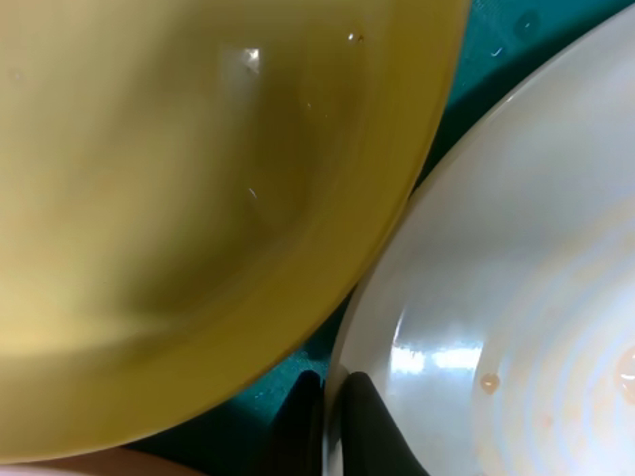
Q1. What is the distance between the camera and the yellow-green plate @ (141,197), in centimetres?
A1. Approximately 8.9cm.

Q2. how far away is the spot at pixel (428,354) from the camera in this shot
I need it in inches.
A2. Approximately 3.7in.

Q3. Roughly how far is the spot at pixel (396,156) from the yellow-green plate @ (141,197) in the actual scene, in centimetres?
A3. Approximately 5.1cm.

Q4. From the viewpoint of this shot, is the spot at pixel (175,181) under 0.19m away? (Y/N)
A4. Y.

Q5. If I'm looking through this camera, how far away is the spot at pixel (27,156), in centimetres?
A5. Approximately 8.5cm.

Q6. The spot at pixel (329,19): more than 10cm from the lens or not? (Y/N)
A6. N.

